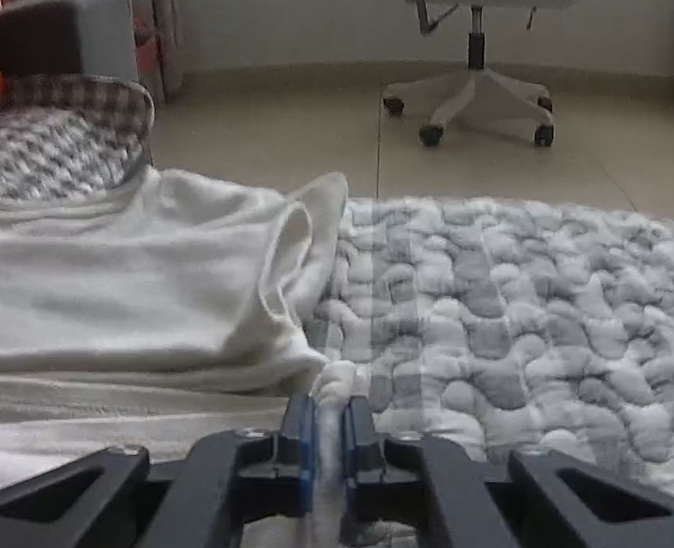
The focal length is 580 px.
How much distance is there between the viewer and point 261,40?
213.4 centimetres

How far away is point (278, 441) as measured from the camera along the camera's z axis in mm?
100

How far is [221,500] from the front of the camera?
0.07 meters

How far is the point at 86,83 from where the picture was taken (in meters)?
0.69

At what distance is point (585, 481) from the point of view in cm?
7.7

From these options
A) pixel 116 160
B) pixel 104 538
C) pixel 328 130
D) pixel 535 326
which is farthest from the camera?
pixel 328 130

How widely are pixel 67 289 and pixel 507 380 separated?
0.19m

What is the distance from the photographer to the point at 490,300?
0.23 m

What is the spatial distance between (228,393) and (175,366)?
2.1cm

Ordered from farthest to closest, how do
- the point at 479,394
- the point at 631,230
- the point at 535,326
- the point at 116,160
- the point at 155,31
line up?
1. the point at 155,31
2. the point at 116,160
3. the point at 631,230
4. the point at 535,326
5. the point at 479,394

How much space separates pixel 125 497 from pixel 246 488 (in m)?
0.02

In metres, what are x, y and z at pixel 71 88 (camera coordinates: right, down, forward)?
(-0.353, -0.247, 0.691)

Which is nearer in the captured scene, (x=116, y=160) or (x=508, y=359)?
(x=508, y=359)

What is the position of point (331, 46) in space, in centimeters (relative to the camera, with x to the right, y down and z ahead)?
(-2.0, -88.0, 213.8)

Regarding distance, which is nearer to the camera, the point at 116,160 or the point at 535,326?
the point at 535,326

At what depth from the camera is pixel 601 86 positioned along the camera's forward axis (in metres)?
2.06

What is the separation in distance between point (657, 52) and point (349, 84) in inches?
50.41

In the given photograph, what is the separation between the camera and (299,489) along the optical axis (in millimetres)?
91

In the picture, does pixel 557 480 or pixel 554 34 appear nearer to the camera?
pixel 557 480

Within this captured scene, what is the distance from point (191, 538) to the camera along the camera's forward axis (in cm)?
6.3

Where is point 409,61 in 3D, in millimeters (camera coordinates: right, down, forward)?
(283, -822, 2142)

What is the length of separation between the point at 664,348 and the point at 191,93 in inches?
88.20

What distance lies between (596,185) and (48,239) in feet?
4.47
